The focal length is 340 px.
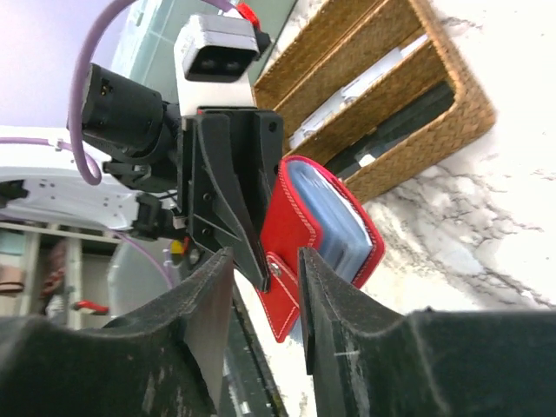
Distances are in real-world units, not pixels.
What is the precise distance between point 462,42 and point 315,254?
0.340 metres

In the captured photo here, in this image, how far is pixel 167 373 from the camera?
0.214ft

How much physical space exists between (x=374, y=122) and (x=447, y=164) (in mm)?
103

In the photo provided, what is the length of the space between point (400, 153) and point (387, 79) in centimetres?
8.2

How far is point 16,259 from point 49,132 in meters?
2.528

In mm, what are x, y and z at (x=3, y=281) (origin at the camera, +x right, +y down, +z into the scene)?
(-1748, 446, 2117)

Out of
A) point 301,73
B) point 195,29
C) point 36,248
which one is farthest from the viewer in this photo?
point 36,248

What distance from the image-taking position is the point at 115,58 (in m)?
0.711

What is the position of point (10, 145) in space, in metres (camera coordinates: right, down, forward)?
(-0.292, -0.071, 0.364)

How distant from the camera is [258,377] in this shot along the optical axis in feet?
1.616

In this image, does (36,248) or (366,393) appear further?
(36,248)

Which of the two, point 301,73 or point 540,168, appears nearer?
point 540,168

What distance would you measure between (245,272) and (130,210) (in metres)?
0.468

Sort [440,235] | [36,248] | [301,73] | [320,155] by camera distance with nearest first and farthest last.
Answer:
[440,235] < [320,155] < [301,73] < [36,248]

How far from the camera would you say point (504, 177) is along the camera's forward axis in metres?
0.297

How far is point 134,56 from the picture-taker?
553 millimetres

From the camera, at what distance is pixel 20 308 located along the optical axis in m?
2.094

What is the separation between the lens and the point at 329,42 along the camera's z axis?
0.490 m

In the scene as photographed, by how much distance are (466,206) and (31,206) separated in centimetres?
57.6

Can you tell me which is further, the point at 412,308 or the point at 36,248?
the point at 36,248

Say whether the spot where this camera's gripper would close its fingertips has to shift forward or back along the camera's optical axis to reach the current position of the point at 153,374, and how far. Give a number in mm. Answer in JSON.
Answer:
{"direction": "back", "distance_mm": 91}

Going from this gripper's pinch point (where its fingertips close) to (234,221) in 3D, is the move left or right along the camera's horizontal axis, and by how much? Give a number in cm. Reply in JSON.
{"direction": "left", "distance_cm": 2.6}

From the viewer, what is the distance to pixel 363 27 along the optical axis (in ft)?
1.249

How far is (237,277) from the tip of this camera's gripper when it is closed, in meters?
0.445

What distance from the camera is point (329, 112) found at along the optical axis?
1.521ft

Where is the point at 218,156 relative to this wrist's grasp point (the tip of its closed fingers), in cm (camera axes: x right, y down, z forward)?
(-3.6, -5.6, 8.1)

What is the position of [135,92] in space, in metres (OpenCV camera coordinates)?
(-0.118, -0.096, 0.274)
